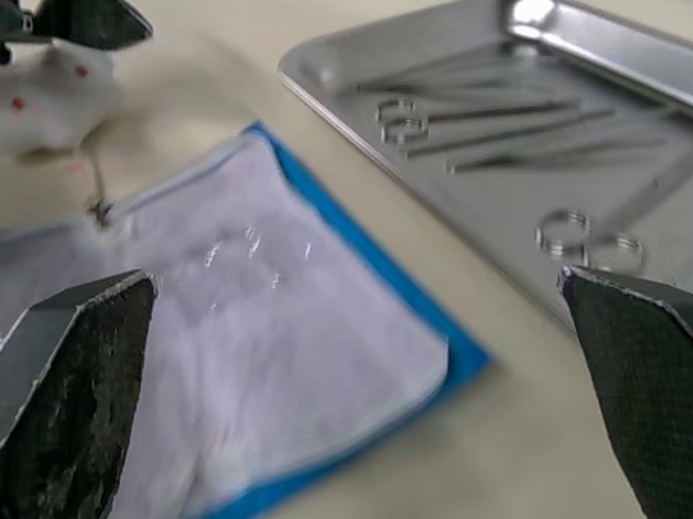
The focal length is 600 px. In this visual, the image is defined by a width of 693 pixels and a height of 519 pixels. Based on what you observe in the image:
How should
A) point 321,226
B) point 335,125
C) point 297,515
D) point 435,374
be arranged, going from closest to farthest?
point 297,515, point 435,374, point 321,226, point 335,125

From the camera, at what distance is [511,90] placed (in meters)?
0.35

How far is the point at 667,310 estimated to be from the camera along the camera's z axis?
7.6 cm

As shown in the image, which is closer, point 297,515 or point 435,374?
point 297,515

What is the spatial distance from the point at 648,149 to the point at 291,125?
0.18 meters

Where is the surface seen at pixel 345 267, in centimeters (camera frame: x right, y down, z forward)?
(-0.1, 0.3, 22.9)

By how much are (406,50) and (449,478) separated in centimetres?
27.8

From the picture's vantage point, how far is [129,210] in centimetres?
25.8

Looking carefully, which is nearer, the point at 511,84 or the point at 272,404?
the point at 272,404

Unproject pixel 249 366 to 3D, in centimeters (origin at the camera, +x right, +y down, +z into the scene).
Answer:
(-3.2, 3.5, 19.2)

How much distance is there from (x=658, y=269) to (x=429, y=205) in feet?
0.30

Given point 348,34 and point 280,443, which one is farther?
point 348,34

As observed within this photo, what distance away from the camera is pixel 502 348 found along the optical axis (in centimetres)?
19.9

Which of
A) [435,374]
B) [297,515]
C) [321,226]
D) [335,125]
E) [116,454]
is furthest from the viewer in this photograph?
[335,125]

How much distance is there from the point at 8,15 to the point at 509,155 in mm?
245

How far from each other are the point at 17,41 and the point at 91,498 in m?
0.29

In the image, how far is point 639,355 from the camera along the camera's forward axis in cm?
8.2

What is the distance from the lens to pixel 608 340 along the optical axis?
0.09 m

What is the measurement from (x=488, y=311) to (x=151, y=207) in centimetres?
15.1

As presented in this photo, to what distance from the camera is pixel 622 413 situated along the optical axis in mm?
87

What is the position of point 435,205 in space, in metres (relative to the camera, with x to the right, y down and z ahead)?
(0.038, -0.023, 0.258)

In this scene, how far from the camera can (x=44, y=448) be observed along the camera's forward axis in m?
0.06

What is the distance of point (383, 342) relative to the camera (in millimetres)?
200
